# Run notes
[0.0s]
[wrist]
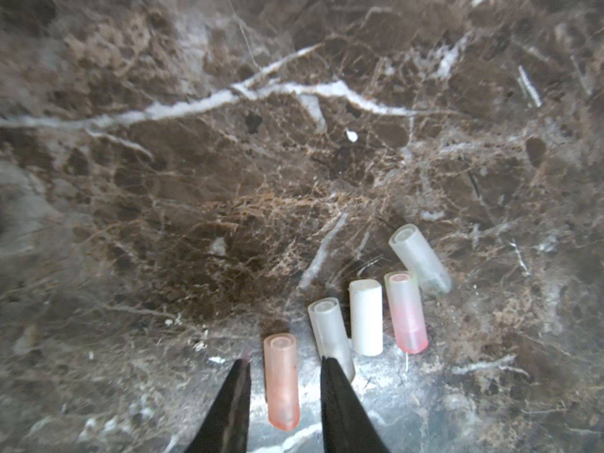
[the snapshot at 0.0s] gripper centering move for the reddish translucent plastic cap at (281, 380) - 0.2 cm left, then 1.9 cm down.
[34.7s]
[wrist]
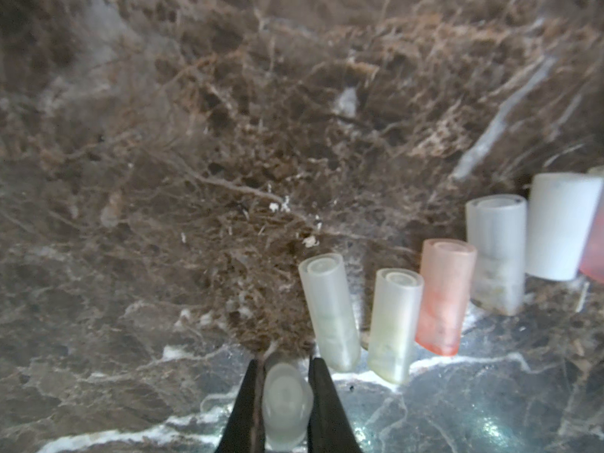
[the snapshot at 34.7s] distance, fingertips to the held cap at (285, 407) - 2.6 cm.
